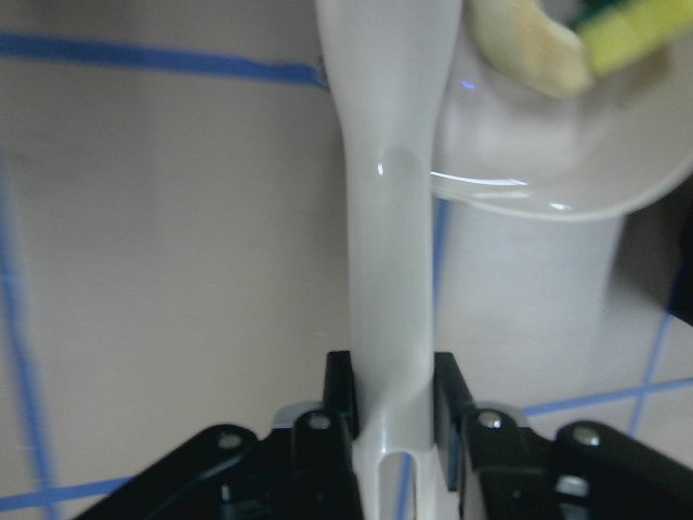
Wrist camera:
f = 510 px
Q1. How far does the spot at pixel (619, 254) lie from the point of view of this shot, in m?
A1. Around 0.384 m

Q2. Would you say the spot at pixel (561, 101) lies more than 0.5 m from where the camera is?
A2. No

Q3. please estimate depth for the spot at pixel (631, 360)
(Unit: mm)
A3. Around 434 mm

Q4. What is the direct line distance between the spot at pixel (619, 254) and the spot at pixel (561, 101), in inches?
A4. Around 5.5 in

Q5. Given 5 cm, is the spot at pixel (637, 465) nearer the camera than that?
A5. No

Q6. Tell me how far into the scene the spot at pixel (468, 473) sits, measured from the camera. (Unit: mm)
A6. Around 102 mm

